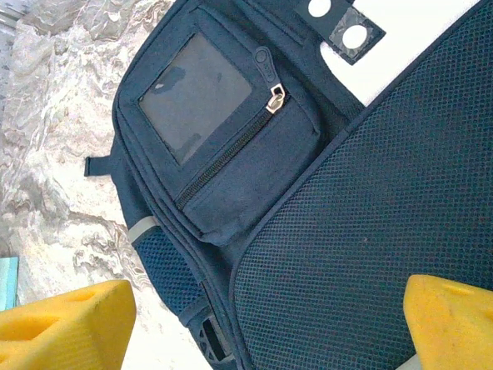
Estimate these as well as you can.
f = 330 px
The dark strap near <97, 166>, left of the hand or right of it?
left
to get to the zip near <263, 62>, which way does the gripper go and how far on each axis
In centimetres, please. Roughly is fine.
left 0; up 5; forward 15
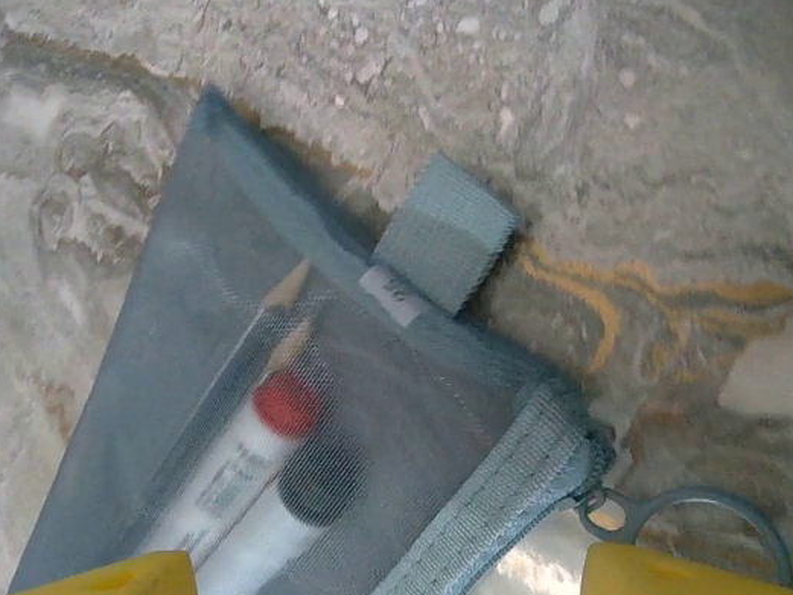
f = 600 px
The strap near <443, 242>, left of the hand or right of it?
right
